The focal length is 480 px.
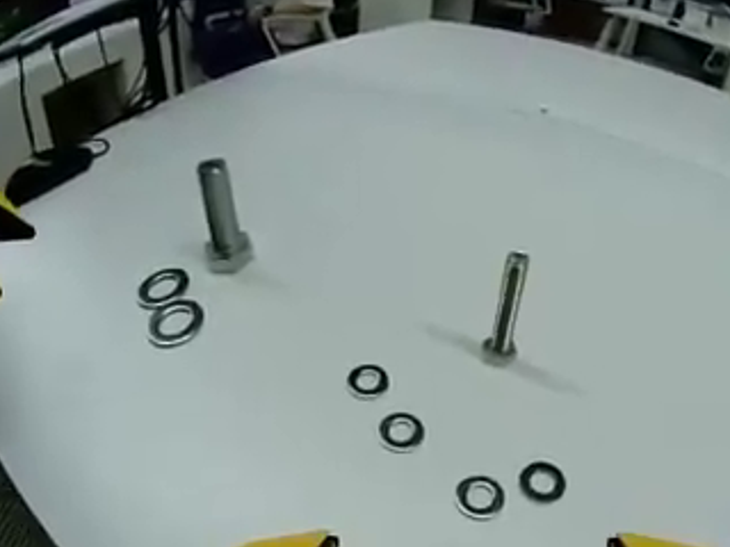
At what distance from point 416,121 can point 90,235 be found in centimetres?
33.4

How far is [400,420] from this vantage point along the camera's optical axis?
0.204 m

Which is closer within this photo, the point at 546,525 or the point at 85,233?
the point at 546,525

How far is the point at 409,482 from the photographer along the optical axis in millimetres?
180

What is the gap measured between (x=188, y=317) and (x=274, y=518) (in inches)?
5.36

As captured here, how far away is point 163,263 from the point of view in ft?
1.025

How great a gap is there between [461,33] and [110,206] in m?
0.856

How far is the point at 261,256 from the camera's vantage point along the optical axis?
309 millimetres

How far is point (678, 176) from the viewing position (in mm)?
402

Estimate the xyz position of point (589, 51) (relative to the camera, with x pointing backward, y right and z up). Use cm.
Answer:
(-90.3, 46.7, 50.9)

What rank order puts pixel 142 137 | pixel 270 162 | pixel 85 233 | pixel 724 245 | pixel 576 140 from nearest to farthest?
pixel 724 245 → pixel 85 233 → pixel 270 162 → pixel 576 140 → pixel 142 137

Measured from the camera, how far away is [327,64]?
0.716m

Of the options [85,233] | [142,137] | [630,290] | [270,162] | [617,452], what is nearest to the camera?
[617,452]

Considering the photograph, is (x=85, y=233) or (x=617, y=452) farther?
(x=85, y=233)

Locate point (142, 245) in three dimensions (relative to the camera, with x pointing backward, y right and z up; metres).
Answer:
(-0.335, -0.167, 0.025)

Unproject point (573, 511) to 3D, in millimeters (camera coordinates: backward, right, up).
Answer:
(-161, 80, -94)

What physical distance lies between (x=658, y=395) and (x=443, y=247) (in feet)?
0.524

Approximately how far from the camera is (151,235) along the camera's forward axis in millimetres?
343

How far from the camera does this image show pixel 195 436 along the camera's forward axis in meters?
0.203

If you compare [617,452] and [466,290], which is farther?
[466,290]

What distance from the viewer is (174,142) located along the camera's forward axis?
49.6cm

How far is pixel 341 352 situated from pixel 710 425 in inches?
7.53

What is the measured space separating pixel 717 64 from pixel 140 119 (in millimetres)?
4599
